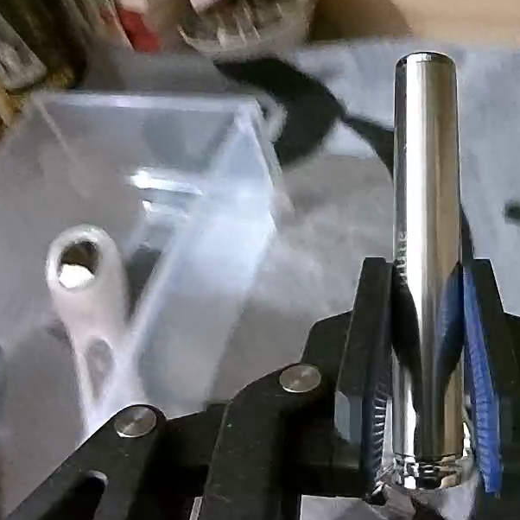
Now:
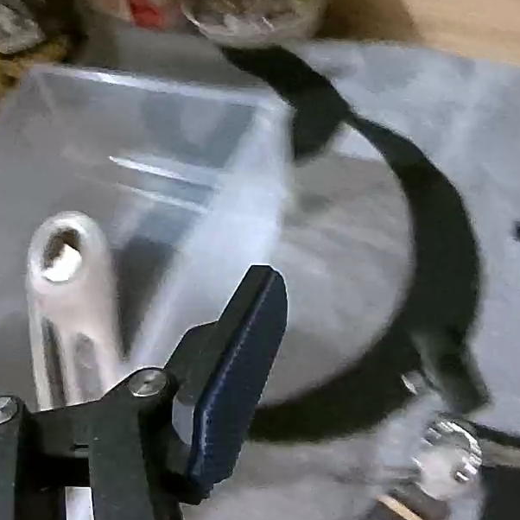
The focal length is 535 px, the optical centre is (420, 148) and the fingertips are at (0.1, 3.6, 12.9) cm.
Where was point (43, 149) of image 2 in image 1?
[53, 173]
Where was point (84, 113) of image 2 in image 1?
[87, 136]
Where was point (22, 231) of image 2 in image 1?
[37, 248]
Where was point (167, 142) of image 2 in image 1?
[168, 156]
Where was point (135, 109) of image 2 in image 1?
[135, 127]
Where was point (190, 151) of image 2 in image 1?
[190, 162]
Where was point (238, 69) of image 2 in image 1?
[234, 81]
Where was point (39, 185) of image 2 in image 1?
[51, 206]
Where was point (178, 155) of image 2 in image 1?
[179, 167]
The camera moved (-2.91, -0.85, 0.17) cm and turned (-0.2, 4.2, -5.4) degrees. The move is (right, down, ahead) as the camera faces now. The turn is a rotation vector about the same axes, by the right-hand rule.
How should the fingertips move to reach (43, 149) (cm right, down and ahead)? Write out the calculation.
Same point in image 1: (53, 173)
Lens distortion: too large to triangulate
Depth ≈ 25.8 cm
Right of the camera ≈ -22.3 cm
Down from the camera ≈ 0.1 cm
Offset = (right, down, depth) - fingertips = (-22.3, 0.1, 25.8) - (0.1, 3.6, 12.9) = (-22.4, -3.5, 12.9) cm
If I closed now, would that point be between the fingertips? no
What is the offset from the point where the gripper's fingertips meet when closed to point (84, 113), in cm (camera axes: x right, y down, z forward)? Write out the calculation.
Same point in image 1: (87, 136)
Lens distortion: too large to triangulate
Depth ≈ 25.9 cm
Right of the camera ≈ -19.1 cm
Down from the camera ≈ -2.0 cm
Offset = (right, down, depth) - fingertips = (-19.1, -2.0, 25.9) - (0.1, 3.6, 12.9) = (-19.2, -5.6, 13.0) cm
If I closed now, would that point be between the fingertips? no
